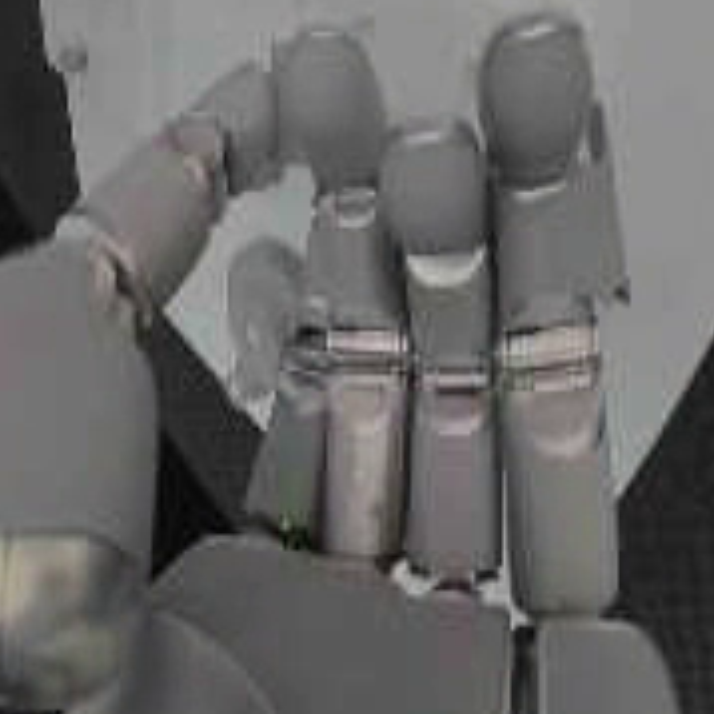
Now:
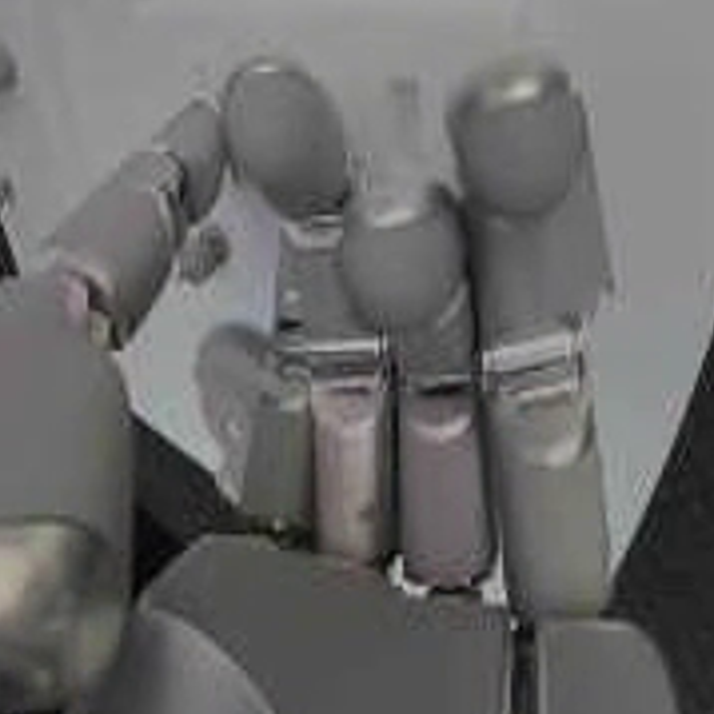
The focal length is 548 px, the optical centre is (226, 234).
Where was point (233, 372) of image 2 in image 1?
[262, 287]
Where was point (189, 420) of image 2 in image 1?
[216, 335]
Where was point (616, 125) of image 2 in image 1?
[651, 167]
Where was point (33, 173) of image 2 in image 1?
[114, 53]
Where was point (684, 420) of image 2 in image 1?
[658, 457]
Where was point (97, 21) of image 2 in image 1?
out of view
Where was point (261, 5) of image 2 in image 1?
out of view
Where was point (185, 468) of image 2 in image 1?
[195, 372]
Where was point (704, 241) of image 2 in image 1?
[706, 296]
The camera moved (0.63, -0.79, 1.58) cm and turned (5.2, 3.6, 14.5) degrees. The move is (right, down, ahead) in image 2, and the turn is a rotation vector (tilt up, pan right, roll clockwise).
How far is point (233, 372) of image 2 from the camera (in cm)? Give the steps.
Same point in image 1: (262, 287)
Lens distortion: too large to triangulate
Estimated depth ≈ 20.4 cm
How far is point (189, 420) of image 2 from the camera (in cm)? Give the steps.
Same point in image 1: (216, 335)
Lens distortion: too large to triangulate
Estimated depth ≈ 28.3 cm
